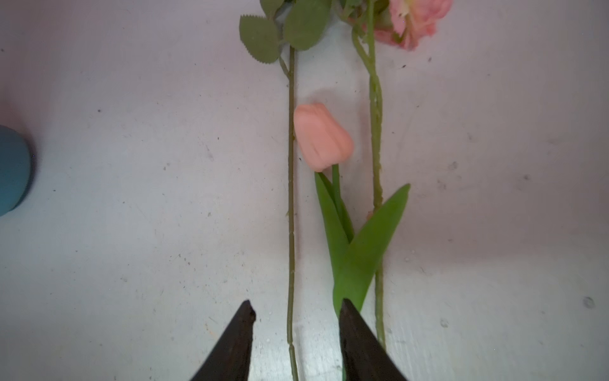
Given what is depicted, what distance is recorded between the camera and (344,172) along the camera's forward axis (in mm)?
164

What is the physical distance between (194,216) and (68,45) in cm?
26.3

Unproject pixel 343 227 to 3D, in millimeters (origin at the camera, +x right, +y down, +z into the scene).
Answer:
(35, 25, 150)

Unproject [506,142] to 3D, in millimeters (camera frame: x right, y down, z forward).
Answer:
(143, -30, 143)

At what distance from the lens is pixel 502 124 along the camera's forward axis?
0.144 metres

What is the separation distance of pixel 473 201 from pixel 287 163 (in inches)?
5.28

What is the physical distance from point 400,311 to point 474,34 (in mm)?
192

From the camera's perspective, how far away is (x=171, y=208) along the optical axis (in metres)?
0.198

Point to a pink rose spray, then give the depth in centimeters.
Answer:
(418, 23), 14.4 centimeters

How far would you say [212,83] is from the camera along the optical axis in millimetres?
202

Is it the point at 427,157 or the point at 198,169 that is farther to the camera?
the point at 198,169

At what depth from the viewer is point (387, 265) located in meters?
0.151

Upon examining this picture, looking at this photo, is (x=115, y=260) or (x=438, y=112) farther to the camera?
(x=115, y=260)

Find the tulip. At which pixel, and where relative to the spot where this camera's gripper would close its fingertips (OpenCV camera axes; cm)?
[321,137], offset (1.7, -8.3, 4.6)

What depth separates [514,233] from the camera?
0.136 m

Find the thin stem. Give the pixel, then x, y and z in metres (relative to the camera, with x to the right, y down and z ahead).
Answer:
(290, 198), at (-0.003, 0.006, 0.173)

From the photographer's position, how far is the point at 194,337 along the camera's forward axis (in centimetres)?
17.9

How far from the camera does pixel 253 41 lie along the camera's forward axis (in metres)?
0.193

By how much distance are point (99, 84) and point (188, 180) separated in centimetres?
16.0
